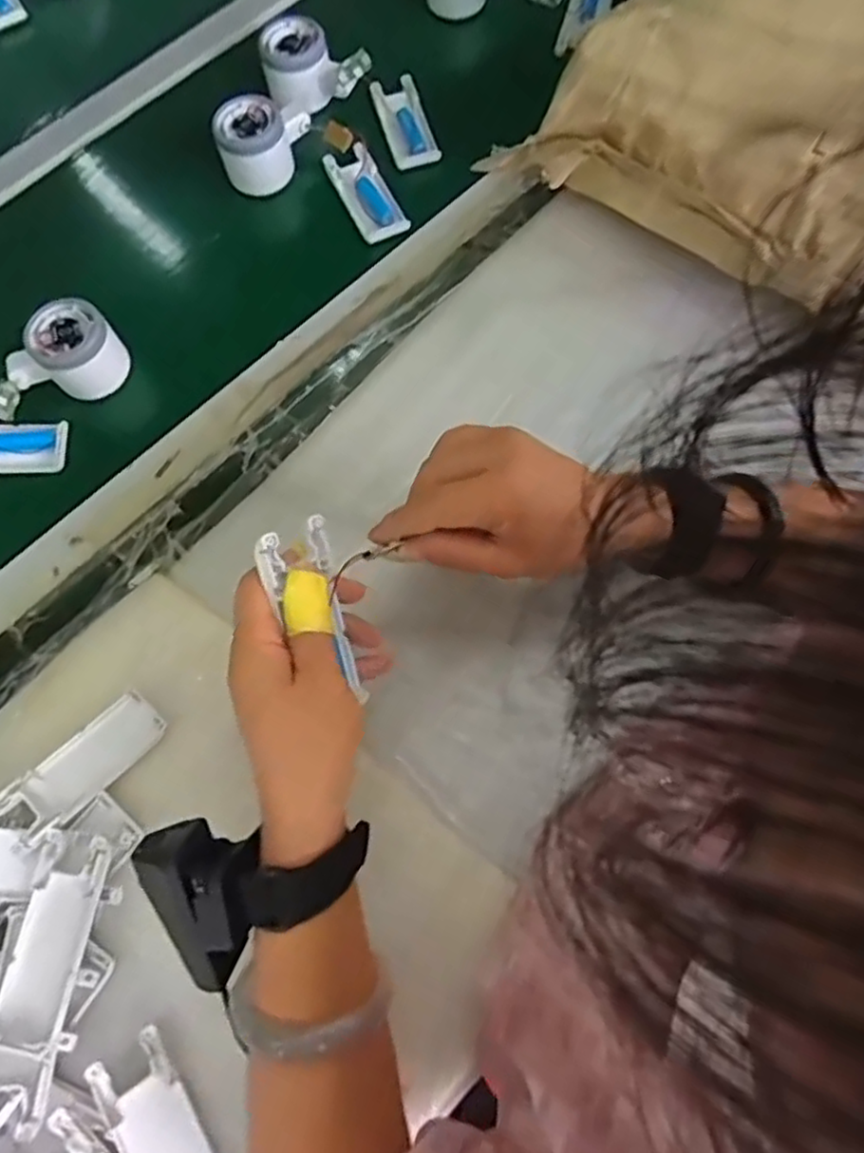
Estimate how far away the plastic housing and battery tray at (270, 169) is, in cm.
58.5
